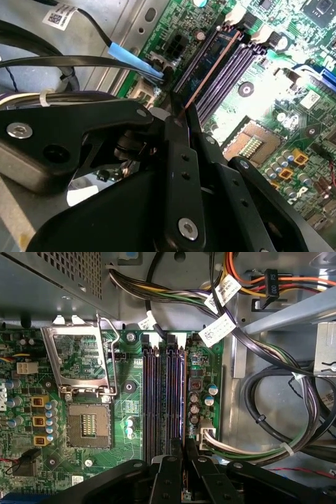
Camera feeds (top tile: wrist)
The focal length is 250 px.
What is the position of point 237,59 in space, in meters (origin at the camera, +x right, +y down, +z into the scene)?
(0.046, -0.044, 0.164)

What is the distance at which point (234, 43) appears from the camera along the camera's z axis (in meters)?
0.158

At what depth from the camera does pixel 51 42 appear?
6.54 inches

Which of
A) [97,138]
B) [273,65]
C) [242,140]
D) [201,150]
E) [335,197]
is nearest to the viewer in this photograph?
[97,138]

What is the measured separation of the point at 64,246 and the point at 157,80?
0.376ft

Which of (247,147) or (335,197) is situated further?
(335,197)

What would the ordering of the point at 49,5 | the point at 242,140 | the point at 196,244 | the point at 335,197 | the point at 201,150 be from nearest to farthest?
the point at 196,244 < the point at 201,150 < the point at 49,5 < the point at 242,140 < the point at 335,197

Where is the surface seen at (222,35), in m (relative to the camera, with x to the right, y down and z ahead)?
(0.034, -0.056, 0.153)

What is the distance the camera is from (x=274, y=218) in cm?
9.3

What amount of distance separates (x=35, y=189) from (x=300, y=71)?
17.1 cm

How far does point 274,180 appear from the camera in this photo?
22.9 centimetres

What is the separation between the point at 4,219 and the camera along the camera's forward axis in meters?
0.066

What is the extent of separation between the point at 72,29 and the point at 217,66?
10.1cm

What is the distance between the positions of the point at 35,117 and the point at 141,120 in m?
0.042

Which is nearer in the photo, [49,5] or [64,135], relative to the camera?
[64,135]

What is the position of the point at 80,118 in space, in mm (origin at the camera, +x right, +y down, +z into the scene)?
(-30, -3, 86)

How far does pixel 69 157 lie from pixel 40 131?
13 mm

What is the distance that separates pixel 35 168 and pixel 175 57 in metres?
0.114

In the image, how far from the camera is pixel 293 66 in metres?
0.176

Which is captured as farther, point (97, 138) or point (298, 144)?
point (298, 144)

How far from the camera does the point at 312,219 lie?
26.1 cm

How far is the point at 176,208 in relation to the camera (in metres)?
0.069

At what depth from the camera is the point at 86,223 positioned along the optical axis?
0.062m
